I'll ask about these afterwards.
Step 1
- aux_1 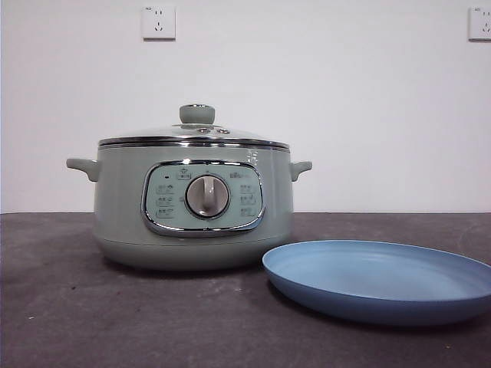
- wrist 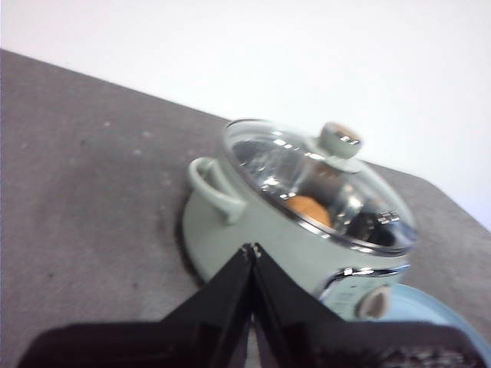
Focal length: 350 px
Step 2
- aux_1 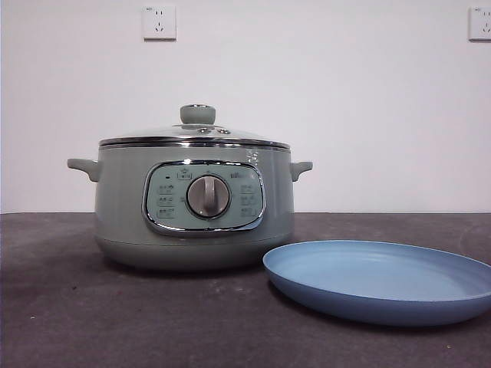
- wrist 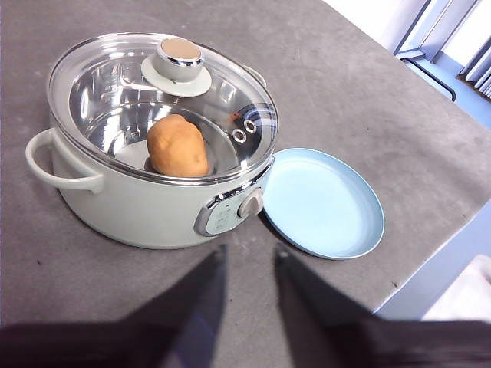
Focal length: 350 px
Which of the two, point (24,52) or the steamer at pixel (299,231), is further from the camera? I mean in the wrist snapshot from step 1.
point (24,52)
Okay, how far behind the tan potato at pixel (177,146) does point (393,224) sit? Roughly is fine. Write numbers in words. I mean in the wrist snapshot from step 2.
eighteen centimetres
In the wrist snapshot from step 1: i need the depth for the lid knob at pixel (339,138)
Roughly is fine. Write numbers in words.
thirty-five centimetres
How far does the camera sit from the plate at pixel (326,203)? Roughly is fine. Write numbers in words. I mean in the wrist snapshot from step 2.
fifty-three centimetres
